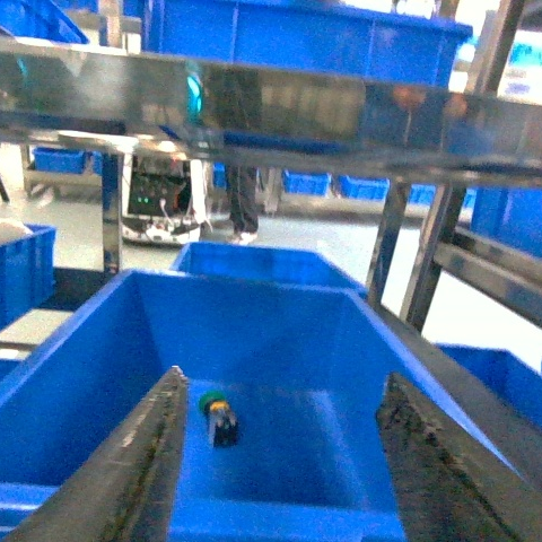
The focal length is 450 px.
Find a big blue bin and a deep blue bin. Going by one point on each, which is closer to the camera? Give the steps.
Big blue bin: at (313, 394), depth ≈ 70.9 cm
Deep blue bin: at (280, 265), depth ≈ 114.4 cm
Depths: 70.9 < 114.4
Answer: big blue bin
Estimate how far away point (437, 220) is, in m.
1.018
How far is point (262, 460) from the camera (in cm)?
54.6
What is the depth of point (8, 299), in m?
0.879
